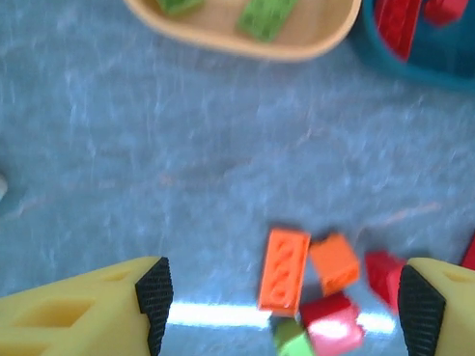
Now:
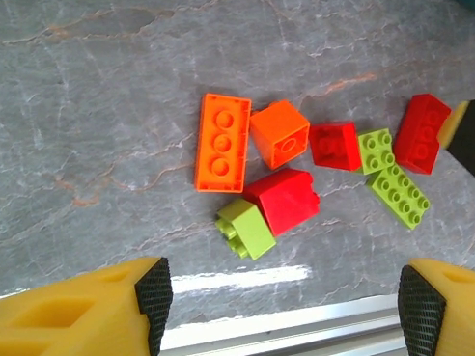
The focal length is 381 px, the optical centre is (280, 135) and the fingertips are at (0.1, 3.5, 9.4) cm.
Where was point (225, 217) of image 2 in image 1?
[279, 336]
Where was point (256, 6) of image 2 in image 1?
[323, 147]
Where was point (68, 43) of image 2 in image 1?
[171, 188]
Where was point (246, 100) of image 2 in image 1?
[306, 235]
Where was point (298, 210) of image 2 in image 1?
[343, 341]
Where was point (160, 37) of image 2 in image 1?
[239, 179]
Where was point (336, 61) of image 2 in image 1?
[398, 193]
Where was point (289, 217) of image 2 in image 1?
[334, 346]
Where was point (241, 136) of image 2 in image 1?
[299, 266]
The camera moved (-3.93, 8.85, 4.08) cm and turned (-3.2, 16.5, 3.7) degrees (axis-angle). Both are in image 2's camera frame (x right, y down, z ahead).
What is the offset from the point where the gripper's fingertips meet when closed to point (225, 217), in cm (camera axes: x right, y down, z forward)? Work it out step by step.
Same point in image 1: (279, 336)
Lens distortion: small
Without the rotation = (279, 336) rotated by (3.2, -16.5, -3.7) degrees = (181, 320)
Disparity in y = 320 − 217 = 103 px
Pixels from centre = 320 − 135 = 185 px
Depth = (focal length × move down − pixels from centre × move ahead) / disparity = (381 × 8.85 − 185 × 4.08) / 103 = (3371.85 − 754.8) / 103 = 2617.05 / 103 = 25.4 cm
Right of the camera = (x − centre x) × depth / focal length = (225 − 280) × 25.4 / 381 = -3.7 cm
Down from the camera = (y − centre y) × depth / focal length = (217 − 135) × 25.4 / 381 = 5.5 cm
Offset = (right, down, depth) − fingertips = (-3.7, 5.5, 25.4) − (0.1, 3.5, 9.4) = (-3.8, 2.0, 16.0) cm
Would closing now pinch that exact spot? no
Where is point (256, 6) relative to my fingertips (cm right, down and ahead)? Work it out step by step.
Same point in image 1: (323, 147)
Lens distortion: small
Without the rotation = (323, 147) rotated by (3.2, -16.5, -3.7) degrees = (212, 126)
Disparity in y = 126 − 6 = 120 px
Pixels from centre = 126 − 135 = -9 px
Depth = (focal length × move down − pixels from centre × move ahead) / disparity = (381 × 8.85 − (-9) × 4.08) / 120 = (3371.85 − (-36.72)) / 120 = 3408.57 / 120 = 28.4 cm
Right of the camera = (x − centre x) × depth / focal length = (256 − 280) × 28.4 / 381 = -1.8 cm
Down from the camera = (y − centre y) × depth / focal length = (6 − 135) × 28.4 / 381 = -9.6 cm
Offset = (right, down, depth) − fingertips = (-1.8, -9.6, 28.4) − (0.1, 3.5, 9.4) = (-1.9, -13.1, 19.0) cm
Would closing now pinch that exact spot? no
